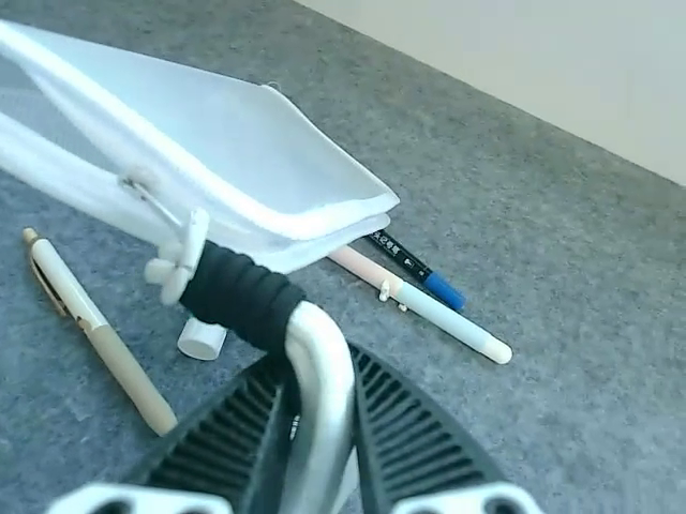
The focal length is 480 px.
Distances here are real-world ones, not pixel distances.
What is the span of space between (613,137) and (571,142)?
39 mm

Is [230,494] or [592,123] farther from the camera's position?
[592,123]

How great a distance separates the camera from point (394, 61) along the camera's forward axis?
46.5cm

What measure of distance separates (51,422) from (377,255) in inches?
7.31

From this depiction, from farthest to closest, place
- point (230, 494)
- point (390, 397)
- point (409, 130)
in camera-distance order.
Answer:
point (409, 130) → point (390, 397) → point (230, 494)

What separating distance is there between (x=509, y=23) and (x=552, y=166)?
0.133m

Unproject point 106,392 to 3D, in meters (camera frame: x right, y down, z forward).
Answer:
(-0.111, 0.060, 0.215)

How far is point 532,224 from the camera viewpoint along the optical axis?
35.3cm

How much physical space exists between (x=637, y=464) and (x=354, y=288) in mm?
173

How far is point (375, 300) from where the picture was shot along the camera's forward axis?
0.279 m

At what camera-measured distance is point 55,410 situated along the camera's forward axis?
0.206 meters

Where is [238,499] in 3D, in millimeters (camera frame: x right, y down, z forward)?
(-19, 39, 78)

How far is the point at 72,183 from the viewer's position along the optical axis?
0.120 metres

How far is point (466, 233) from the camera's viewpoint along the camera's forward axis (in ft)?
1.085

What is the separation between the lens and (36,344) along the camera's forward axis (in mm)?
222

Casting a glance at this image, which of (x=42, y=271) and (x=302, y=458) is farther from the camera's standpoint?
(x=42, y=271)

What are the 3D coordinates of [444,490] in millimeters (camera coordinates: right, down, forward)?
(14, 37, 78)

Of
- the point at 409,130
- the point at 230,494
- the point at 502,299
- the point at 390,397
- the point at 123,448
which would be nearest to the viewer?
the point at 230,494

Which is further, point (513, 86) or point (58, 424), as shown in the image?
point (513, 86)

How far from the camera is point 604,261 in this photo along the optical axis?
0.343m

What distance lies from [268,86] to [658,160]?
0.351 meters

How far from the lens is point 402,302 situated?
0.908 feet

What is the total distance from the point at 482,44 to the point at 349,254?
0.276 meters
